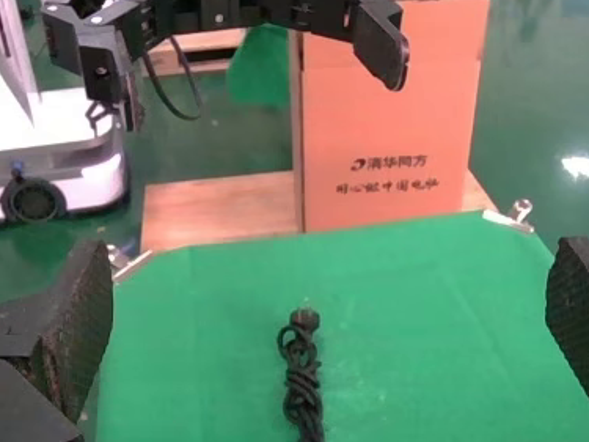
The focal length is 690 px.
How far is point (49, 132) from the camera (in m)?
2.299
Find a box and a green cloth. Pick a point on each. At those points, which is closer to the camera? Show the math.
Box: at (385, 140), depth ≈ 165.9 cm
Green cloth: at (459, 416), depth ≈ 71.9 cm
Depths: 71.9 < 165.9
Answer: green cloth
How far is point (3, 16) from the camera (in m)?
2.063
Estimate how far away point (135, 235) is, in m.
2.401
